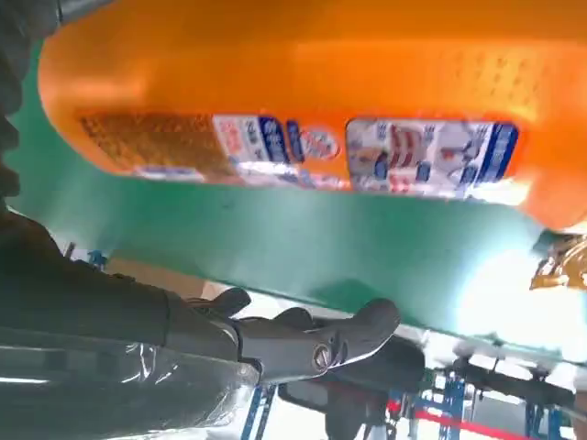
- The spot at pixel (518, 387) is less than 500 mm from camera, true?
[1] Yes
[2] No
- [2] No
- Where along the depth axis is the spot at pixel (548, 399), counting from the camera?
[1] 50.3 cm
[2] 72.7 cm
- [2] 72.7 cm
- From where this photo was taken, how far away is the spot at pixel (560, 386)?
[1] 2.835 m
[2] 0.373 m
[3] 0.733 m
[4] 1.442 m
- [3] 0.733 m
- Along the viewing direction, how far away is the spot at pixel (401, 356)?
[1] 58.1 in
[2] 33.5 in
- [2] 33.5 in
